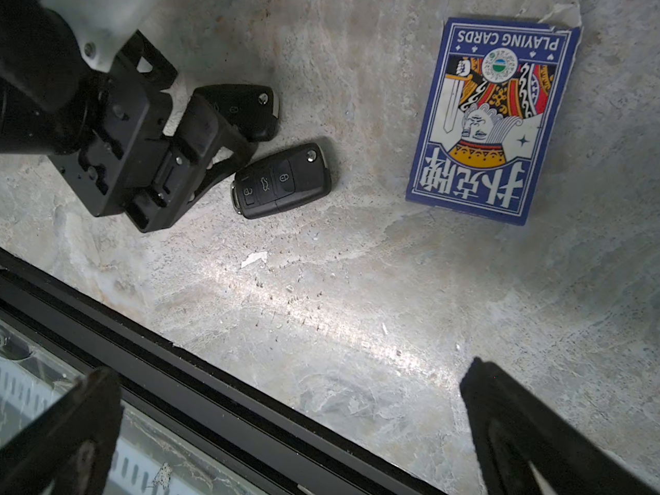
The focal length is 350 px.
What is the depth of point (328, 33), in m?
0.233
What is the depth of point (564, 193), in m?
0.191
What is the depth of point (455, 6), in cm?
20.9
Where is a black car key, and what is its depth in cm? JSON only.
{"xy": [288, 179], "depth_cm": 22.6}
